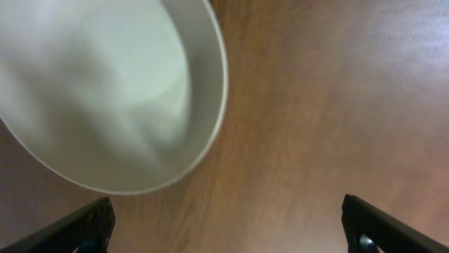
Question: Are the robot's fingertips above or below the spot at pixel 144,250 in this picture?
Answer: above

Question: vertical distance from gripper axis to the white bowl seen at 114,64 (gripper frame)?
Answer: 0.035 m up

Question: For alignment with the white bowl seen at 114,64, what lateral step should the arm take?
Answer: 0.103 m left

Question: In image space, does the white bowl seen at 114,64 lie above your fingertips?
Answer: yes

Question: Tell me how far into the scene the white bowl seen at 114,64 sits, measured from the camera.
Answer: approx. 0.214 m

